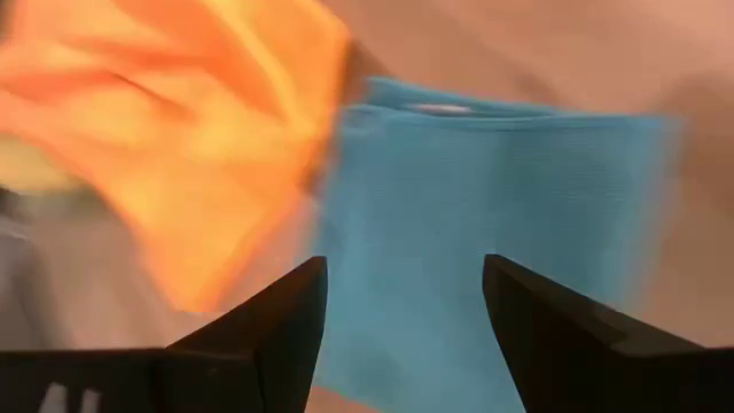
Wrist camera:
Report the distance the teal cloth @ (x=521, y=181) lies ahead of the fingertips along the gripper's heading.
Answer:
2.8 inches along the approach axis.
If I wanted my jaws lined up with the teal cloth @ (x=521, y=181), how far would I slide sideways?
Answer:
2.3 inches to the right to line up with the teal cloth @ (x=521, y=181).
